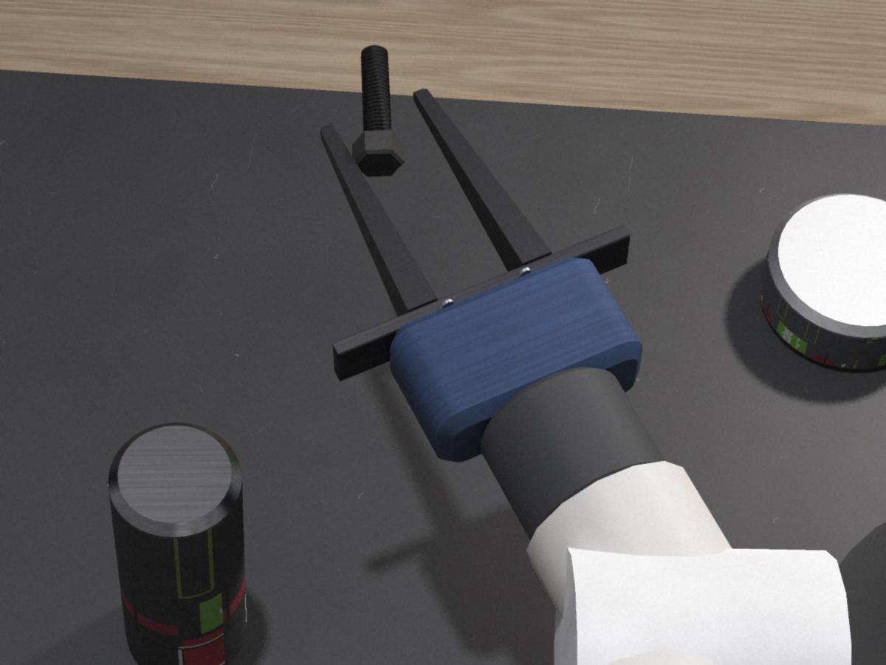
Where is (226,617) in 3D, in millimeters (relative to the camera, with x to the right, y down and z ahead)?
(-91, 120, 1041)

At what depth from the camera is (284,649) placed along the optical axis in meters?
1.09

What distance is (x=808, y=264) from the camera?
1.18 metres

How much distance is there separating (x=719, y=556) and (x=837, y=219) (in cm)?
34.2

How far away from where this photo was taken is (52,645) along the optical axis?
108.2cm

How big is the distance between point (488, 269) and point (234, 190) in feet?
0.44

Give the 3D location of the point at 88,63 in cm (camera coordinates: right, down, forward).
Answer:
(-30.0, -22.8, 209.2)

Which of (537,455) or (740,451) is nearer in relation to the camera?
(537,455)

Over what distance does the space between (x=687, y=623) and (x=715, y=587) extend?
18mm

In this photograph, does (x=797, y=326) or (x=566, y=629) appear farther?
(x=797, y=326)

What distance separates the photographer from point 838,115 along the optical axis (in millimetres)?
2102

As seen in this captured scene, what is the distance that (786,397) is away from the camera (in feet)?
3.85

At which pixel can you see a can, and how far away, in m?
(179,545), 0.973 m

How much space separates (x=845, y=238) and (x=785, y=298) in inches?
1.80

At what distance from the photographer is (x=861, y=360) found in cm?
117.5

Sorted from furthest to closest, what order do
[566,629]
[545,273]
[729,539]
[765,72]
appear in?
[765,72], [729,539], [545,273], [566,629]

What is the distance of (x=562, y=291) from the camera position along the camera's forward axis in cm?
96.6

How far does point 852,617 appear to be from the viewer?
3.589ft
